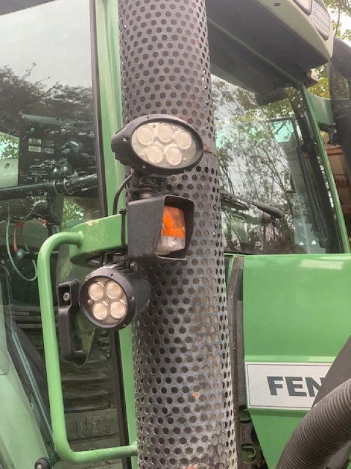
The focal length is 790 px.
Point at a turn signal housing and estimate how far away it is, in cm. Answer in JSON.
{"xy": [159, 228], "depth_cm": 133.9}
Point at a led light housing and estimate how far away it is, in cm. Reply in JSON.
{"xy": [158, 145], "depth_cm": 138.3}
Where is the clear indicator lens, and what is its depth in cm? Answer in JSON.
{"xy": [164, 144], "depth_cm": 138.5}
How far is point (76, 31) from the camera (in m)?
1.94
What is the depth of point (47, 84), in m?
1.99
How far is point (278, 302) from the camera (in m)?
1.86
